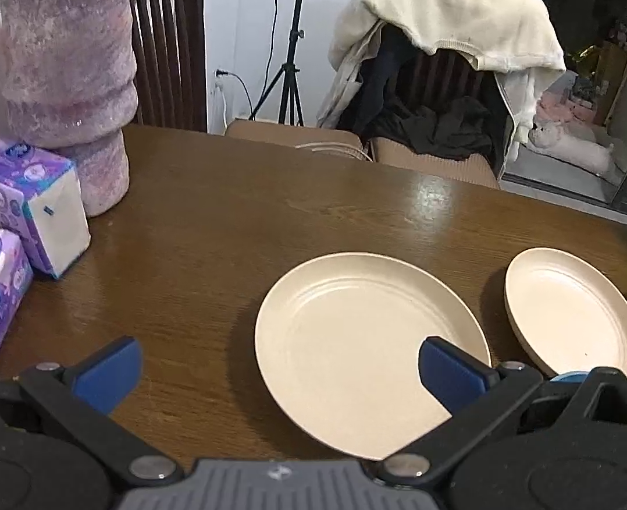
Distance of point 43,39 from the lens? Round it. Roughly 0.28 m
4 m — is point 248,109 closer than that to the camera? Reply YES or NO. YES
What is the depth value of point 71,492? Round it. Roughly 0.05 m
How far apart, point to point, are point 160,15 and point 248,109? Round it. Roughly 0.90 m
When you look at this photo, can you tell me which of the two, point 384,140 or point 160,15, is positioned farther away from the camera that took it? Point 384,140
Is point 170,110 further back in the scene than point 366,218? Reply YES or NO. YES
